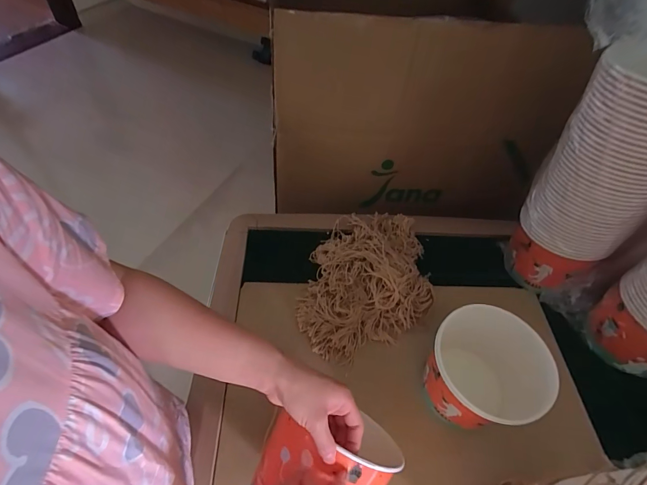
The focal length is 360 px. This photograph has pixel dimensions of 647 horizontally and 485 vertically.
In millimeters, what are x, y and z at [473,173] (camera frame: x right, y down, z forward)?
(362, -167, 873)

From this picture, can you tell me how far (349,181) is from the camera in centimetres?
90.5

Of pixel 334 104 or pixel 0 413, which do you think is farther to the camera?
pixel 334 104

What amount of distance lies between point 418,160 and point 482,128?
0.148 meters

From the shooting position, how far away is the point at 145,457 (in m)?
0.303

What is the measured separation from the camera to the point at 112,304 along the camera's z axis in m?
0.344

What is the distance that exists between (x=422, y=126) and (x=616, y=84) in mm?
364

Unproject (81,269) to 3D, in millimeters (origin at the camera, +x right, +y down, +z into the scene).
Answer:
(-204, 23, 305)

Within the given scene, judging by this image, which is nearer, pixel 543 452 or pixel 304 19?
pixel 543 452

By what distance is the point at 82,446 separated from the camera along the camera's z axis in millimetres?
243

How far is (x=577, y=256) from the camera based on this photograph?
2.045 ft

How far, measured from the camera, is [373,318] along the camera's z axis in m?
0.657

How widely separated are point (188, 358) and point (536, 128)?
2.693 feet

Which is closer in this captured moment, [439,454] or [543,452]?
[543,452]

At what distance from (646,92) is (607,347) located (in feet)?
1.456

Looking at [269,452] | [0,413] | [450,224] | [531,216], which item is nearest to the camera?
[0,413]

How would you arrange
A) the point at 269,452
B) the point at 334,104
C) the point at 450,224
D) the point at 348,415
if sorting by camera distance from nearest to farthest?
the point at 348,415 < the point at 269,452 < the point at 334,104 < the point at 450,224

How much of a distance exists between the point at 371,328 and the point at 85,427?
0.477 meters

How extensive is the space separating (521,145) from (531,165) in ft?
0.194

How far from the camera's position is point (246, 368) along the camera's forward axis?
14.50 inches

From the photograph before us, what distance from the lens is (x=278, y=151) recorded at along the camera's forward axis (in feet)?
2.803

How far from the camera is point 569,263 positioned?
64.9cm

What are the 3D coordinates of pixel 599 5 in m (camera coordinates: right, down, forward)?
(0.365, -0.314, 0.478)
